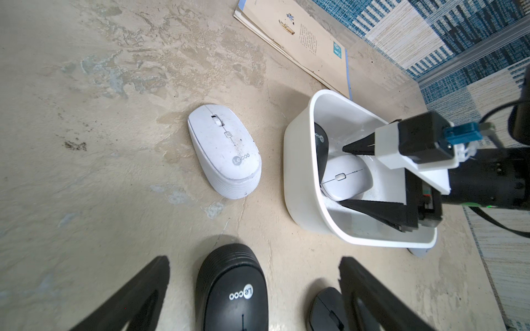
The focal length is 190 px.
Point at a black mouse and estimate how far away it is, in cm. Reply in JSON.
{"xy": [230, 287], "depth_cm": 14.0}
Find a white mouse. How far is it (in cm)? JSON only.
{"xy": [346, 179], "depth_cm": 25.3}
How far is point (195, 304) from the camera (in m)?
0.148
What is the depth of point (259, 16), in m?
0.301
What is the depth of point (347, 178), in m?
0.254
